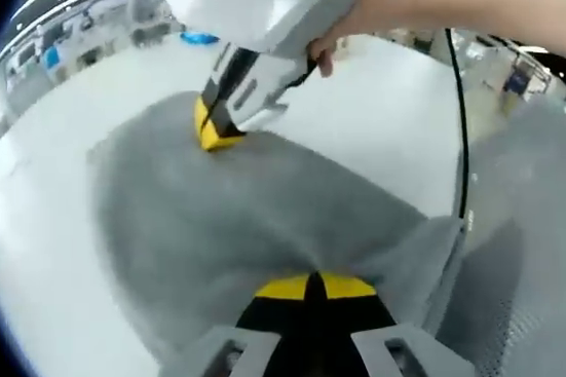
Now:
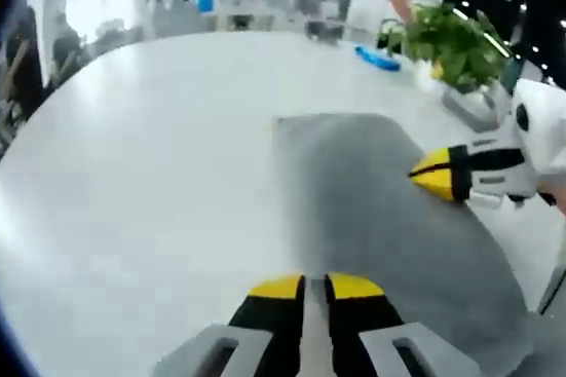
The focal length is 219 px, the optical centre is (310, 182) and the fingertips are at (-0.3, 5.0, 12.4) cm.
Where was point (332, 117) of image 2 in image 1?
[129, 120]
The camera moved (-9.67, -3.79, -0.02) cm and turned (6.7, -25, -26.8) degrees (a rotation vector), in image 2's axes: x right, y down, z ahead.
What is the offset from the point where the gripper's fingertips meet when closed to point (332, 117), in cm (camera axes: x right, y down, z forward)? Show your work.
In image 1: (129, 120)
Lens distortion: too large to triangulate
Depth ≈ 27.4 cm
Right of the camera ≈ 2.8 cm
Down from the camera ≈ -8.4 cm
Offset = (right, down, depth) - fingertips = (2.8, -8.4, 27.4) - (-0.3, 5.0, 12.4) = (3.1, -13.4, 15.0) cm
Would the fingertips close on that exact spot? no
